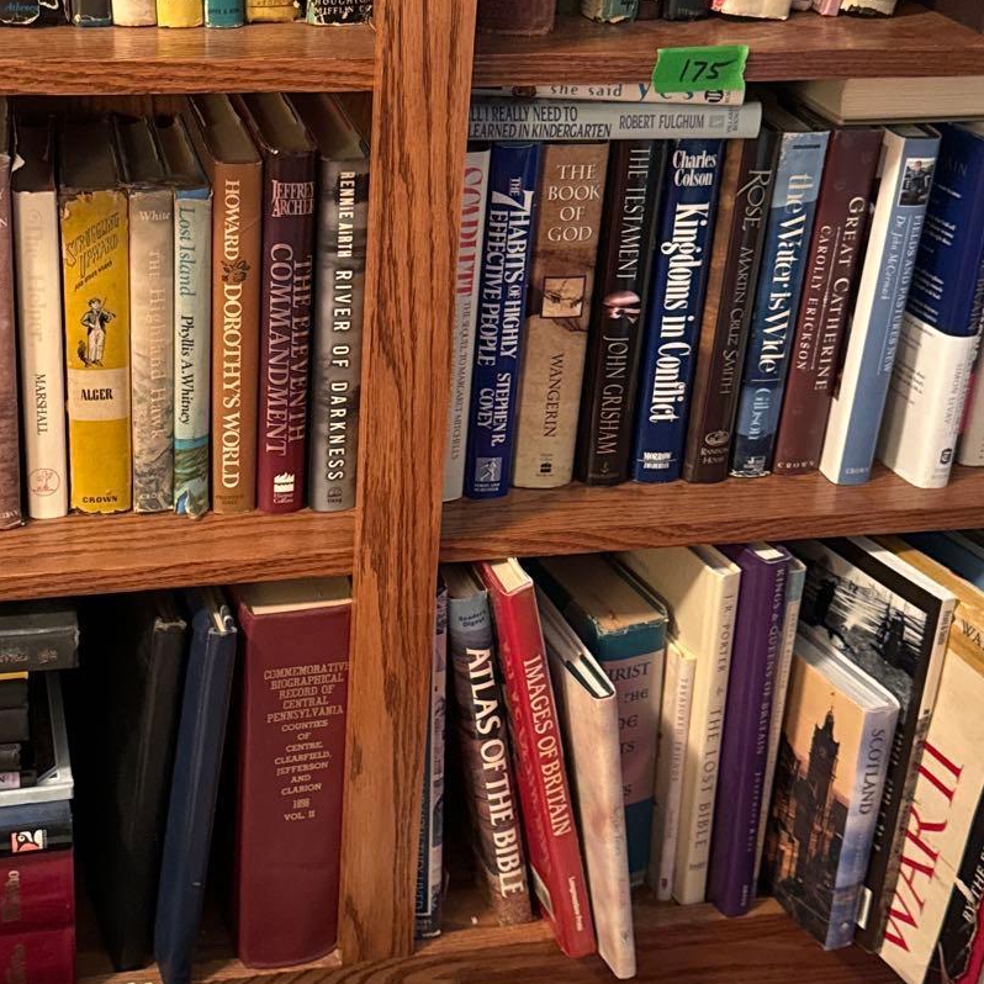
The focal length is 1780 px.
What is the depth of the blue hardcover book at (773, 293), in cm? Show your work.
Edge pixels: (802, 119), (755, 476)
Physical size ≈ 27.7 cm
Apparent size = √((802 - 755)² + (476 - 119)²) = 360 px
Depth = focal length · physical size / apparent size = 1780 · 27.7 / 360 = 137.0 cm
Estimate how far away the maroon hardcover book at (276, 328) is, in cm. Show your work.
Edge pixels: (276, 94), (292, 510)
Physical size ≈ 29.9 cm
Apparent size = √((292 - 276)² + (510 - 94)²) = 416 px
Depth = focal length · physical size / apparent size = 1780 · 29.9 / 416 = 127.9 cm
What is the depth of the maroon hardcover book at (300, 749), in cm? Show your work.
Edge pixels: (293, 580), (293, 965)
Physical size ≈ 29.7 cm
Apparent size = 965 - 580 = 385 px
Depth = focal length · physical size / apparent size = 1780 · 29.7 / 385 = 137.3 cm
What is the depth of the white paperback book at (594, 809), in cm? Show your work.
Edge pixels: (560, 614), (621, 979)
Physical size ≈ 28.9 cm
Apparent size = √((621 - 560)² + (979 - 614)²) = 370 px
Depth = focal length · physical size / apparent size = 1780 · 28.9 / 370 = 139.0 cm
